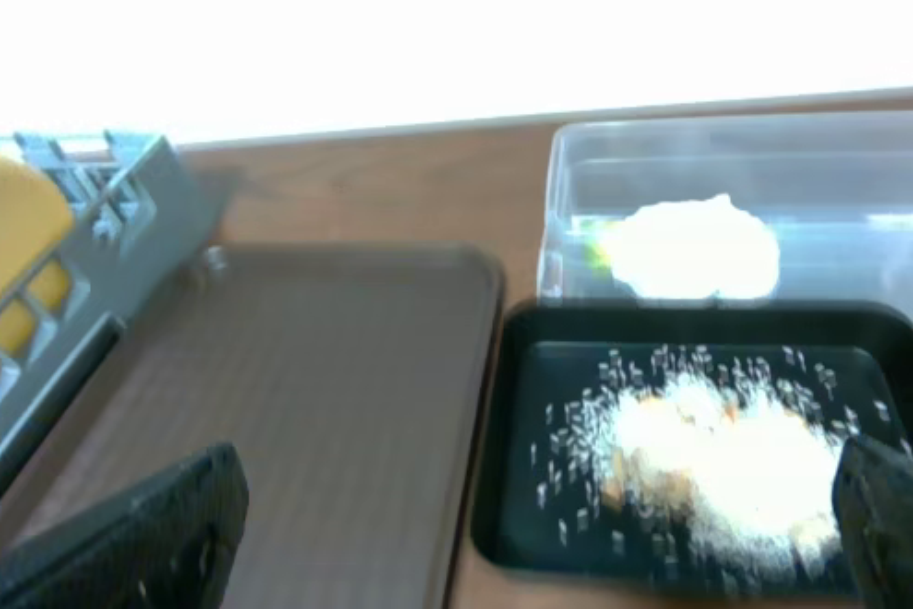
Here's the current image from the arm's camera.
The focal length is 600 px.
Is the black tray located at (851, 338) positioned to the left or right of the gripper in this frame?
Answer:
Right, as far as I can tell.
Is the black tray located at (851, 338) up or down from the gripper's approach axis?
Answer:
You'd move down.
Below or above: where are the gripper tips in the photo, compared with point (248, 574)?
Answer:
The gripper tips appear above point (248, 574) in the photo.
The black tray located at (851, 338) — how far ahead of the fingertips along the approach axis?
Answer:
About 0.288 m along the axis.
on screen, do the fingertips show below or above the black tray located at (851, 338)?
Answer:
The fingertips appear below the black tray located at (851, 338) in the image.
